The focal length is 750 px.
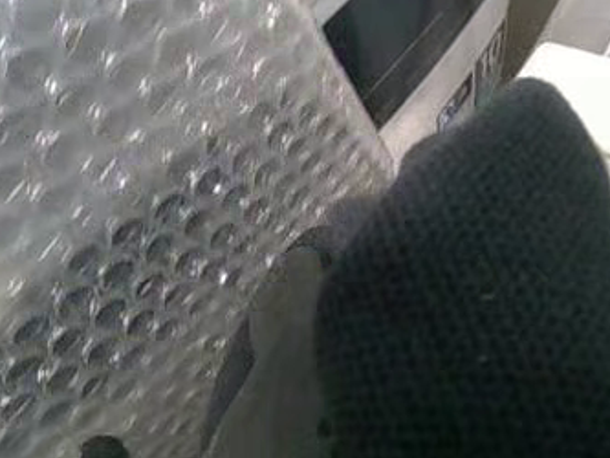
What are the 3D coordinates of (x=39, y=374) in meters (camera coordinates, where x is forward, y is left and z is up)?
(0.162, 0.056, -0.031)

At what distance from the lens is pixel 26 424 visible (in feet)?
0.55

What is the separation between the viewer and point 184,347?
186 mm

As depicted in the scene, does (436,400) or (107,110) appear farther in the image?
(107,110)

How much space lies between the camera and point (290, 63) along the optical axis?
16.7cm

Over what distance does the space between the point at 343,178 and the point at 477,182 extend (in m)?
0.15

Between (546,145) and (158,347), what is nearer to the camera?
(546,145)

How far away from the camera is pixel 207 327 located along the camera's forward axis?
0.619ft

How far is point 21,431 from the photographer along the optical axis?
0.549 feet

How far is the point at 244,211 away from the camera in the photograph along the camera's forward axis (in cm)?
17.9

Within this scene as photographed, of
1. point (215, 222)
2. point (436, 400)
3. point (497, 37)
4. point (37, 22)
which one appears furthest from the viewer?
point (497, 37)

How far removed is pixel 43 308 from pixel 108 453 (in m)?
0.04

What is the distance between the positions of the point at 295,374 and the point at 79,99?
0.08 m

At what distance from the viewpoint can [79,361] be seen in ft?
0.55

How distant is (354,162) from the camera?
208mm

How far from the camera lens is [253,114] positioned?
165mm

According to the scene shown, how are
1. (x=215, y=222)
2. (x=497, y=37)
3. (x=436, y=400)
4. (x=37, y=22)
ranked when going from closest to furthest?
(x=436, y=400) → (x=37, y=22) → (x=215, y=222) → (x=497, y=37)

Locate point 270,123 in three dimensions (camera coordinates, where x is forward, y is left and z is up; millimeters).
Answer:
(172, 8, 24)

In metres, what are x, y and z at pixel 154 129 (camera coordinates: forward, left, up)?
(0.146, 0.029, 0.019)

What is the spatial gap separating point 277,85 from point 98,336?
68 mm

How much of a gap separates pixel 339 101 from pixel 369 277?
139 mm

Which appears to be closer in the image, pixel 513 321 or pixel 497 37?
pixel 513 321

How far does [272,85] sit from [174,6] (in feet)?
0.12
